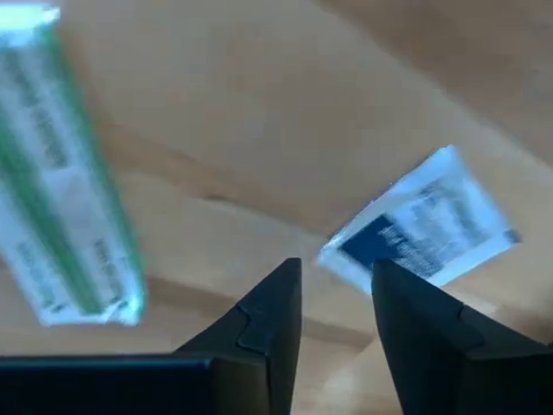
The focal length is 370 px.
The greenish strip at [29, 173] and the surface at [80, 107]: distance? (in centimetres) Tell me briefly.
Straight line: 2.5 cm.
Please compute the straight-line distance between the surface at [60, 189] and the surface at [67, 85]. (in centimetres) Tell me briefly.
Straight line: 3.1 cm.
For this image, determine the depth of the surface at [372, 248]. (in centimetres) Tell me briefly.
It's roughly 13.0 cm from the lens.
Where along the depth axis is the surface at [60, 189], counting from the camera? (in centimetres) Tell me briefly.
10.5 cm.
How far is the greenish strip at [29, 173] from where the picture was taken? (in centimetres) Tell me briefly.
Estimated at 10.1 cm.
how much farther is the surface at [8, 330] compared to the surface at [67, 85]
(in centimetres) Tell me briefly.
5.8 cm more distance.
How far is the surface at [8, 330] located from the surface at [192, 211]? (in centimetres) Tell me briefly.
About 9.2 cm.
